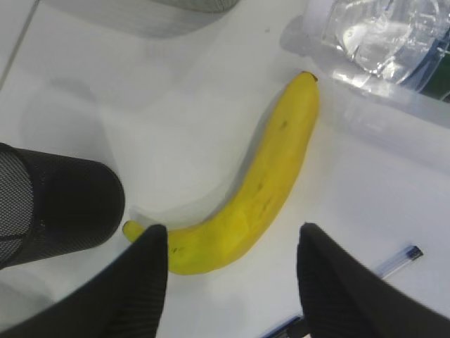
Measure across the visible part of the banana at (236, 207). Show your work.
Real size ≈ 15.9 cm
Edges: (182, 274), (318, 107)
Size in pixels = √((318 − 182)² + (274 − 107)²) = 215 px
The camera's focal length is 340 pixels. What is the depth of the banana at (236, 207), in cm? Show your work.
Distance = focal length × real size / size in pixels = 340 × 15.9 / 215 = 25.1 cm
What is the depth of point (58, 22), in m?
0.346
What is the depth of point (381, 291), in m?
0.078
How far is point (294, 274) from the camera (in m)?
0.265
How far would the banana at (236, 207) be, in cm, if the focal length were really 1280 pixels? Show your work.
Distance = focal length × real size / size in pixels = 1280 × 15.9 / 215 = 94.7 cm
